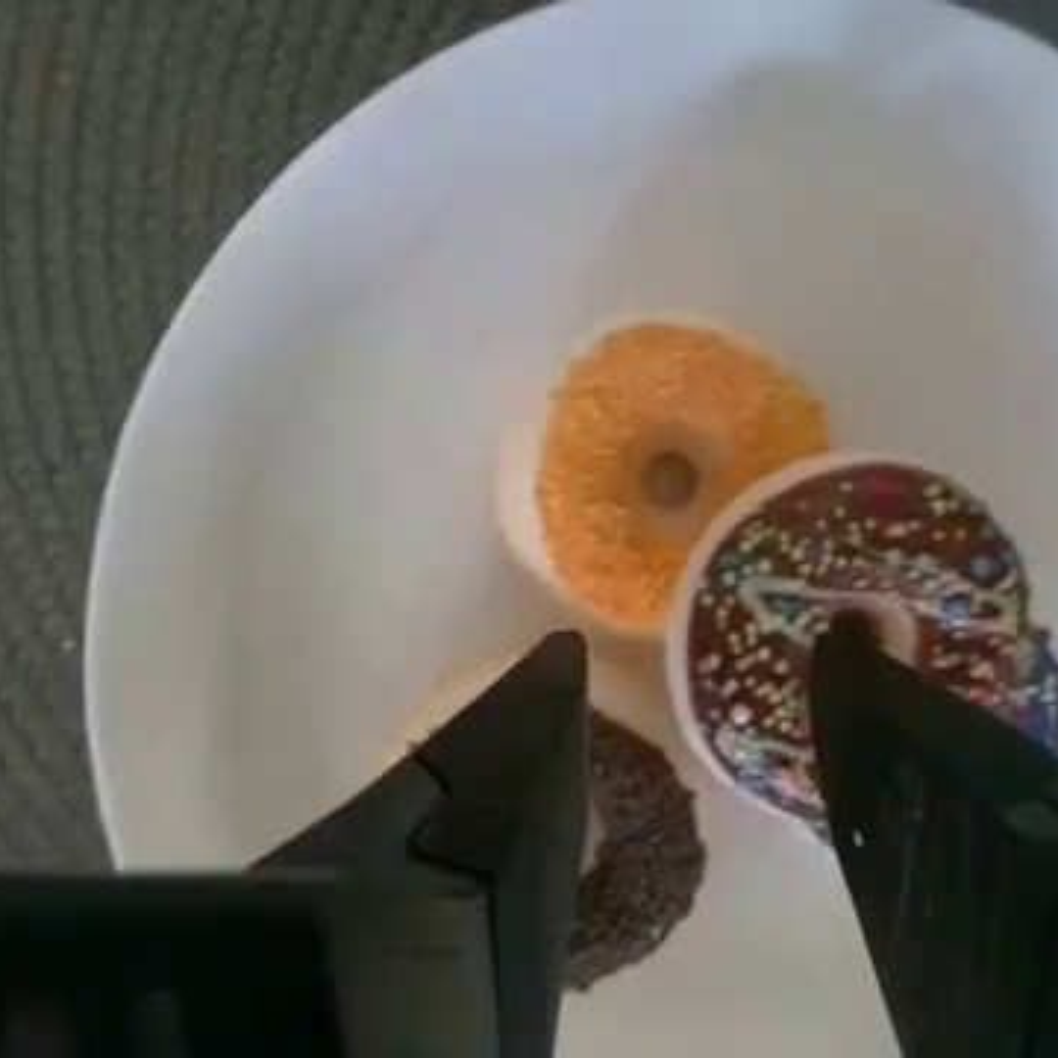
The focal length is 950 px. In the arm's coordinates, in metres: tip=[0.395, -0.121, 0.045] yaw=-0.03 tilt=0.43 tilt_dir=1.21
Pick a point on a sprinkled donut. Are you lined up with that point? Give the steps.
Sprinkled donut: pixel (783, 677)
Spot straight below the gripper: (673, 682)
Error right in the image ≈ 0.014 m
Error up in the image ≈ 0.000 m
Image right, in the arm's axes = (cos(yaw), sin(yaw)) = (cos(-0.03), sin(-0.03)) = (1.000, -0.030)
Image up, in the arm's axes = (-sin(yaw), cos(yaw)) = (0.030, 1.000)
Move = error right · image right + error up · image up = 0.014 · (1.000, -0.030) + 0.000 · (0.030, 1.000) = (0.014, 0.000) m
Target = tip + move = (0.395, -0.121) + (0.014, 0.000) = (0.409, -0.121) m
Distance to move = √(0.014² + 0.000²) = 0.014 m
Lined up (within 0.02 m)? 0.014 < 0.02, so yes
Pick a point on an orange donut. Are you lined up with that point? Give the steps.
Orange donut: pixel (665, 468)
Spot straight below the gripper: (673, 682)
Error right in the image ≈ 0.003 m
Error up in the image ≈ 0.028 m
Image right, in the arm's axes = (cos(yaw), sin(yaw)) = (cos(-0.03), sin(-0.03)) = (1.000, -0.030)
Image up, in the arm's axes = (-sin(yaw), cos(yaw)) = (0.030, 1.000)
Move = error right · image right + error up · image up = 0.003 · (1.000, -0.030) + 0.028 · (0.030, 1.000) = (0.004, 0.028) m
Target = tip + move = (0.395, -0.121) + (0.004, 0.028) = (0.399, -0.093) m
Distance to move = √(0.004² + 0.028²) = 0.028 m
Lined up (within 0.02 m)? 0.028 ≥ 0.02, so no
